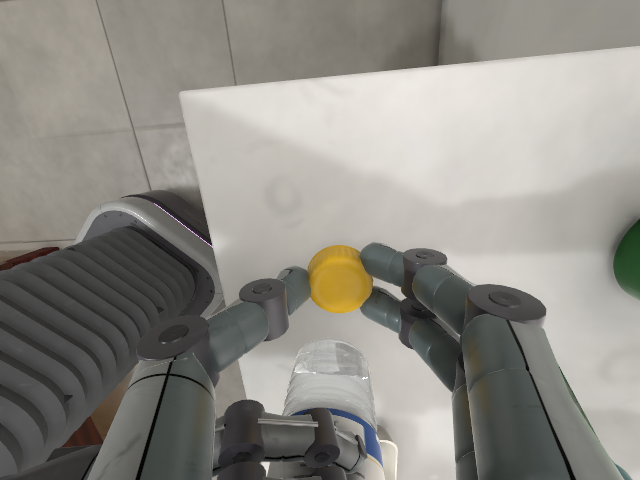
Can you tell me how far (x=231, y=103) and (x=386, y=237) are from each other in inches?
5.14

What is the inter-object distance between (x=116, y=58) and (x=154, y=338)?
118.3cm

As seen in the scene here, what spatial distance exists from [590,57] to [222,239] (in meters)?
0.242

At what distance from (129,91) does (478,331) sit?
1.205 m

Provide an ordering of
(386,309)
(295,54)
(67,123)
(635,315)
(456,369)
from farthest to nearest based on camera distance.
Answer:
(67,123), (295,54), (635,315), (386,309), (456,369)

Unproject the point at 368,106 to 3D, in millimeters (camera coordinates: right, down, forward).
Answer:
(29, -79, 154)

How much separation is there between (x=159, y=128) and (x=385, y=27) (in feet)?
2.691

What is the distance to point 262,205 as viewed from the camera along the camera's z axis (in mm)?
179

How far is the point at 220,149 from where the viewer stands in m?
0.168

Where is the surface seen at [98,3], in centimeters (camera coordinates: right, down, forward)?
(-69.1, -73.8, 81.5)

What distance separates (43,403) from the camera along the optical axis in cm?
40.2

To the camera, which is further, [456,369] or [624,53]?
[624,53]

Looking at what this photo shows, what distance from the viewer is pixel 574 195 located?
0.539 ft

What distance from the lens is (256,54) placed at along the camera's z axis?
2.742 feet

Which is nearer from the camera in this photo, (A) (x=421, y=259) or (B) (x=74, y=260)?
(A) (x=421, y=259)

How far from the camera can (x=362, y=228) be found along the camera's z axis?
7.09 inches

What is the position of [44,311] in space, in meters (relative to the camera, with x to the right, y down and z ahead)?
(-0.505, 0.131, 0.479)

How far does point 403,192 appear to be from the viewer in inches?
6.70

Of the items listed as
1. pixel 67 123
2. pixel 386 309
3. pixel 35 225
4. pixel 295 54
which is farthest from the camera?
pixel 35 225

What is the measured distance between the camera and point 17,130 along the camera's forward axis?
96.2cm

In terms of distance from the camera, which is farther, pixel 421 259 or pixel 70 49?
pixel 70 49

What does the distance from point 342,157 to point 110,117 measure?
3.744 feet

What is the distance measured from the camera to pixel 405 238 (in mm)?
181
